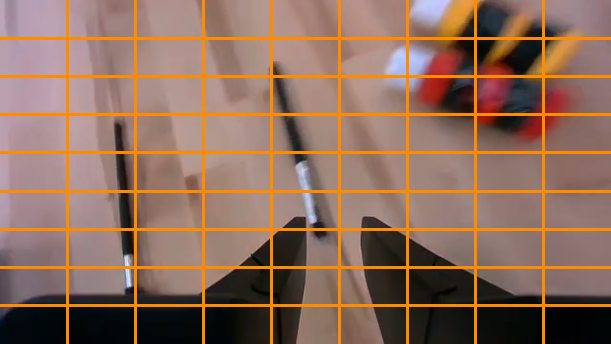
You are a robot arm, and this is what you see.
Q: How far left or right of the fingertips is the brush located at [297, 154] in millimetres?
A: 18 left
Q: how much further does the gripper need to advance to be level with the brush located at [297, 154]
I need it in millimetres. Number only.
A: 103
